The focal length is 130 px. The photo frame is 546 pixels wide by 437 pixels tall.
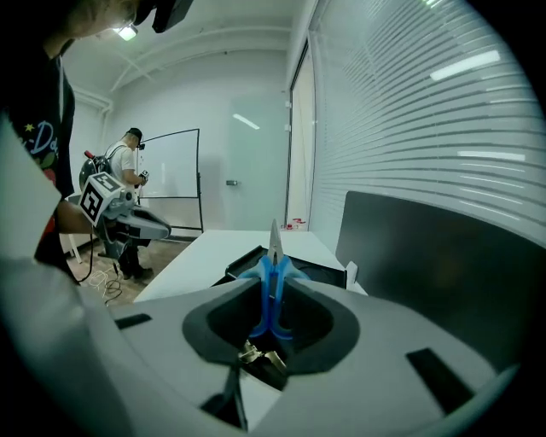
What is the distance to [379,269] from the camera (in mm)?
229

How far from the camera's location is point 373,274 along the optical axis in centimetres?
24.5

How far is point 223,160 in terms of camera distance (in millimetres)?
1681

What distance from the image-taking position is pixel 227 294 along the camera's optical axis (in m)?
0.070

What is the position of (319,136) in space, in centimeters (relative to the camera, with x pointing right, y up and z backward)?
(26.4, 43.9, -62.0)

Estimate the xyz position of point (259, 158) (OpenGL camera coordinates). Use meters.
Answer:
(-0.159, 0.782, -1.636)

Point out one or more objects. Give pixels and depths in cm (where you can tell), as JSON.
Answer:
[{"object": "box", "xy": [243, 265], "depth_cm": 29.6}, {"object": "scissors", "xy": [270, 278]}, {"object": "person", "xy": [129, 166]}]

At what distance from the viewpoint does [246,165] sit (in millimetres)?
1677

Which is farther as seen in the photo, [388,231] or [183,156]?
[183,156]

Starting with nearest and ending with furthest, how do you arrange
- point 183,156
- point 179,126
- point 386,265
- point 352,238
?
point 386,265
point 352,238
point 183,156
point 179,126

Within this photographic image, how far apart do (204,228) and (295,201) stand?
58.85 inches

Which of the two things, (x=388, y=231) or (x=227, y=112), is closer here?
(x=388, y=231)

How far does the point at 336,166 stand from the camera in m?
0.485

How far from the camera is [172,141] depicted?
52.63 inches

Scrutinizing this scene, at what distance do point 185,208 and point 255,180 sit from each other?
43.89 inches

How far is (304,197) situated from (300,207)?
0.548 feet

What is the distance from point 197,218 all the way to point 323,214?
1737 millimetres

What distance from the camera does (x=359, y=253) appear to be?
0.302m
